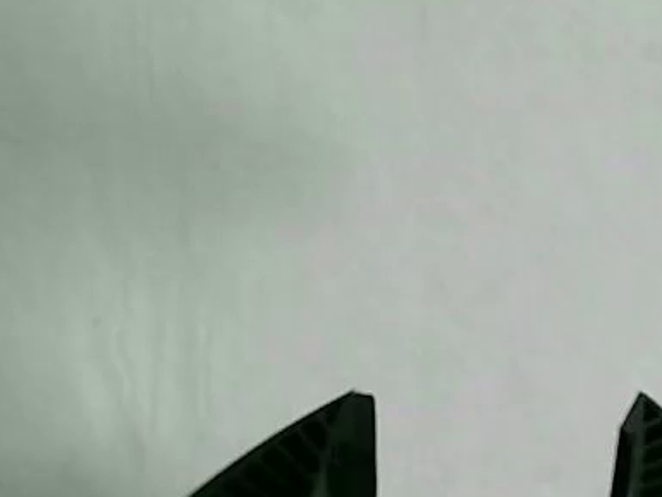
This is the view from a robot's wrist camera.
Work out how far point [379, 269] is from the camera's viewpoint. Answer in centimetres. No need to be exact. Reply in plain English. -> The estimated depth of point [379, 269] from the camera is 21cm.
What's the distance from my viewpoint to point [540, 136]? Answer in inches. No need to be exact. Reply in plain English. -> Point [540, 136] sits 8in from the camera.
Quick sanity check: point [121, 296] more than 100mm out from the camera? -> Yes.
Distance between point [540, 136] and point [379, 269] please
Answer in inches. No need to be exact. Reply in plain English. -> Point [379, 269] lies at a distance from point [540, 136] of about 2in.
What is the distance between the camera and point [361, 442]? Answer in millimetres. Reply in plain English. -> From the viewpoint of this photo, point [361, 442] is 122mm away.
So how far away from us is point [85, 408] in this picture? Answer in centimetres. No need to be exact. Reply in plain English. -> The estimated depth of point [85, 408] from the camera is 22cm.
